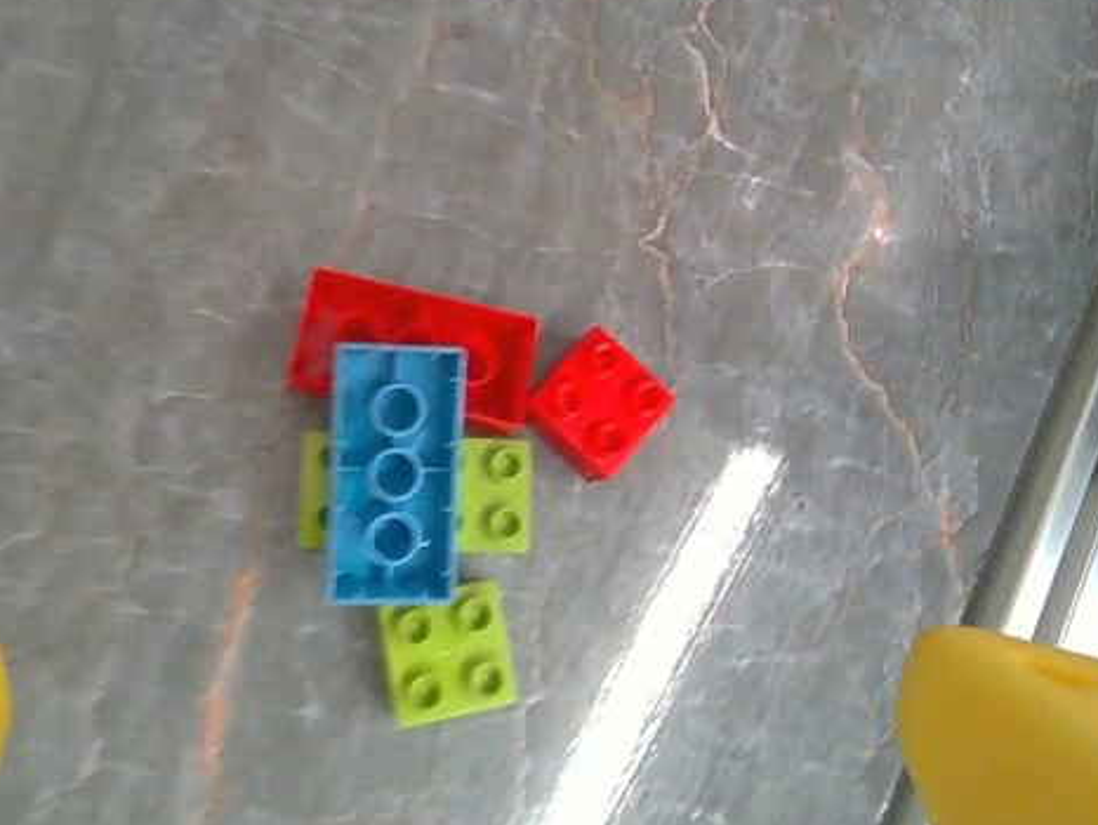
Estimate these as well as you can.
(1) If I exchange the positions of the light blue brick at (397, 472) and the small square red brick at (604, 401), which way does the small square red brick at (604, 401) travel in this photo, left or right?
Solution: left
(2) A crop window is centered on the small square red brick at (604, 401). To re-center it on the light blue brick at (397, 472), which way should it slide, right or left?
Solution: left
